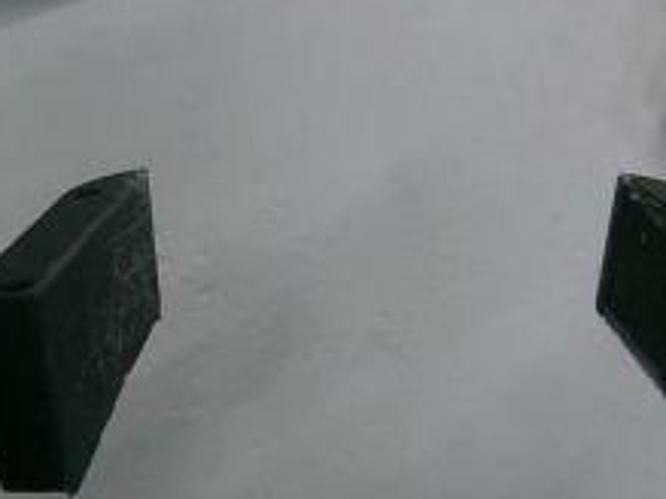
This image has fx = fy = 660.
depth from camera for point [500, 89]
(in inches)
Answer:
about 7.2 inches
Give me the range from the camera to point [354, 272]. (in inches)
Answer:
about 6.1 inches
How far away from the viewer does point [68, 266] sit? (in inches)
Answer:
about 3.1 inches
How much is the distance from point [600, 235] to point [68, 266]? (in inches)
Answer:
about 5.3 inches
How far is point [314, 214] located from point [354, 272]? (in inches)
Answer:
about 0.7 inches
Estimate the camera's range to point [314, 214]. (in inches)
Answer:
about 6.2 inches
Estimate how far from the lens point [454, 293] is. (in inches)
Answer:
about 6.2 inches
